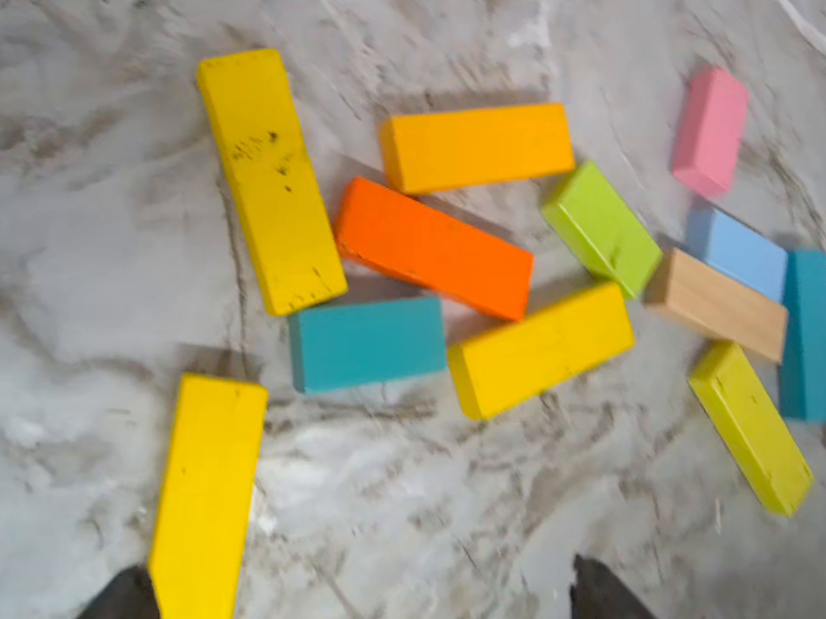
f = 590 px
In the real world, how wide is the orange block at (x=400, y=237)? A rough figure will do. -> ~3 cm
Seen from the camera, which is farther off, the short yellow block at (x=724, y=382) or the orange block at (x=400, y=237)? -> the short yellow block
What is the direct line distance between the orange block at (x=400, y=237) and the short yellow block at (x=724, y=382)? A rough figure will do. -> ~19 cm
